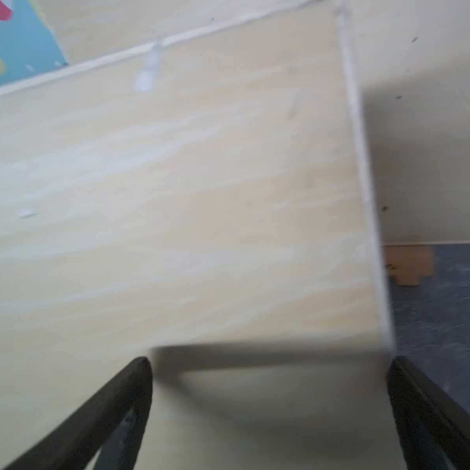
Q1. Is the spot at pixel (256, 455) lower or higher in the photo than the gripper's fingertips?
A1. Lower

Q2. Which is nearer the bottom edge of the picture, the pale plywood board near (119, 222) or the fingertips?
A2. The fingertips

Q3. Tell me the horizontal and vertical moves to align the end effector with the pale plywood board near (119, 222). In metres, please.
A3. Left: 0.056 metres; up: 0.047 metres

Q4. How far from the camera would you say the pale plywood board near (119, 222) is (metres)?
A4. 0.095 metres

